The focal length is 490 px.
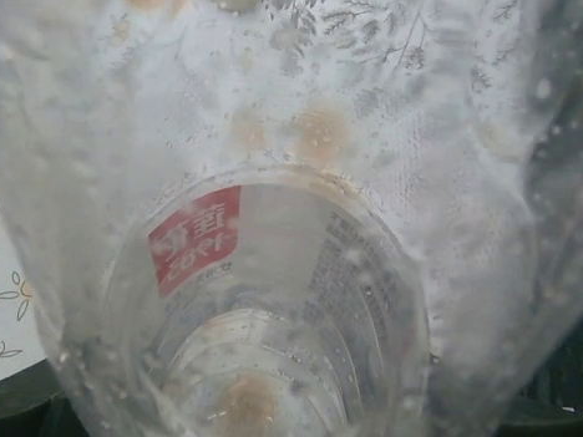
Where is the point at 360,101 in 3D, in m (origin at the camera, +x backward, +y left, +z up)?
(-0.282, -0.038, 0.065)

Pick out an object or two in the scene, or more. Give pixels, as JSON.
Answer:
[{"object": "red label", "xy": [193, 254]}]

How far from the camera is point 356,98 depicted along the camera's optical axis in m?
0.28

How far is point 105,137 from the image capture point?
0.807 feet

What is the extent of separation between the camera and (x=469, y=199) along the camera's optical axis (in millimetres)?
275

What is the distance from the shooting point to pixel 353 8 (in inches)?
12.00

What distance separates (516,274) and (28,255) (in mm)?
246

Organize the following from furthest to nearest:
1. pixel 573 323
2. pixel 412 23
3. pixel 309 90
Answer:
1. pixel 412 23
2. pixel 309 90
3. pixel 573 323

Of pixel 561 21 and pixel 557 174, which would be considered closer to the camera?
pixel 557 174

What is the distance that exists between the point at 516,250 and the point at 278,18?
18.8 cm

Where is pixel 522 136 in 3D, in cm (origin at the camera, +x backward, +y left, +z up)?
(-29.5, -13.3, 4.7)

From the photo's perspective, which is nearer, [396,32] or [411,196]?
[411,196]

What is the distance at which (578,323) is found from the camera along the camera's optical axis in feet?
0.81

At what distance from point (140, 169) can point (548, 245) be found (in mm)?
216

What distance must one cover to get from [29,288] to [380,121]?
204 millimetres

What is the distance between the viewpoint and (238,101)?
272 mm

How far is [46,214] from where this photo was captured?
0.750 ft

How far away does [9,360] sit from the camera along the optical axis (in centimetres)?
21.2
